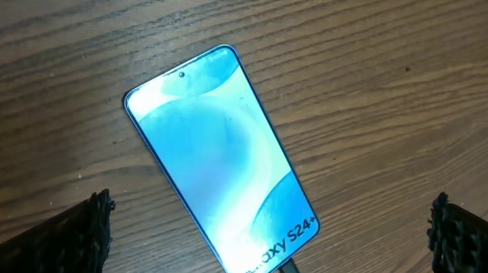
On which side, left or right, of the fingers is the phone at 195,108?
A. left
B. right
A
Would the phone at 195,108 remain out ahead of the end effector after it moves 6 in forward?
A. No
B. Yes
A
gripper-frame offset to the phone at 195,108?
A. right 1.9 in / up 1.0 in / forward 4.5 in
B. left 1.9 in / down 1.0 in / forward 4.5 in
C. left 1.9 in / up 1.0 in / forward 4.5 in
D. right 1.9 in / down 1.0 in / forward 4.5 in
B
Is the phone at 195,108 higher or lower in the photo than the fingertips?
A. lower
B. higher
B
